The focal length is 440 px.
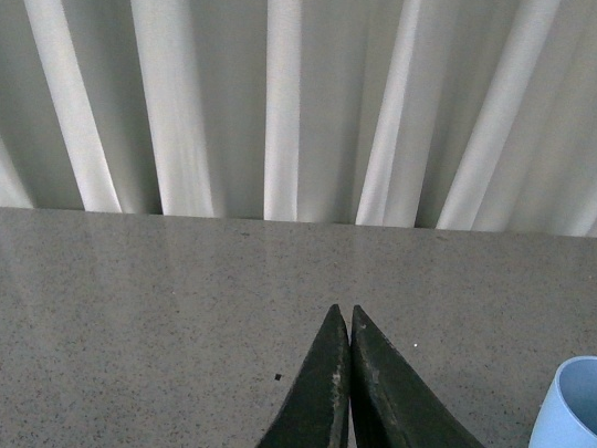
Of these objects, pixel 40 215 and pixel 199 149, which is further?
pixel 40 215

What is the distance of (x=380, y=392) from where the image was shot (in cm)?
7.1

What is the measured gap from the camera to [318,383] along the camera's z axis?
0.07m

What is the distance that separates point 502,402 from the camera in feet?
1.28

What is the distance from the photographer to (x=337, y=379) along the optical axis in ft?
0.24

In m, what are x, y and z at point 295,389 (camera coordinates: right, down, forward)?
(0.000, 0.027, 0.071)

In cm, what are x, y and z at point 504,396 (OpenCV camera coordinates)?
(18.6, 15.6, 39.4)

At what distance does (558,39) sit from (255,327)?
461 mm

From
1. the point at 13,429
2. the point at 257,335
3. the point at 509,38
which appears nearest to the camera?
the point at 13,429

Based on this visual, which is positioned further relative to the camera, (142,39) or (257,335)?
(142,39)

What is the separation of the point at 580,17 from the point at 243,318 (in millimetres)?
496

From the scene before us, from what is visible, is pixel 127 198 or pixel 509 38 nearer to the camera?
pixel 509 38

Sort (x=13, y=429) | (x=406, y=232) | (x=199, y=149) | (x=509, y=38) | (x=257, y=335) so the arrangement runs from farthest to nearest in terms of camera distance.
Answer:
(x=406, y=232) > (x=199, y=149) > (x=509, y=38) > (x=257, y=335) > (x=13, y=429)

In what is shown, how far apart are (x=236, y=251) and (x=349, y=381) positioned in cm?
49.9

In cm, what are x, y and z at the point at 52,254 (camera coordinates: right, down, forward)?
(-31.1, 3.9, 55.3)

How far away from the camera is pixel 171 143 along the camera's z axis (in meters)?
0.58

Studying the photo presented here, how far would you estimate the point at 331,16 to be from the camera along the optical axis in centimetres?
50.0

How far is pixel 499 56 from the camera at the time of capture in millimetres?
523

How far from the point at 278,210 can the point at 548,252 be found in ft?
1.23

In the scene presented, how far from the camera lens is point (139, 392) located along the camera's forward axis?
38.5 cm

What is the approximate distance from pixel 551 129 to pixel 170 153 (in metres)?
0.50

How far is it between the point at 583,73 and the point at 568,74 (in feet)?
0.06

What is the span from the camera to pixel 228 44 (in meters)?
0.53
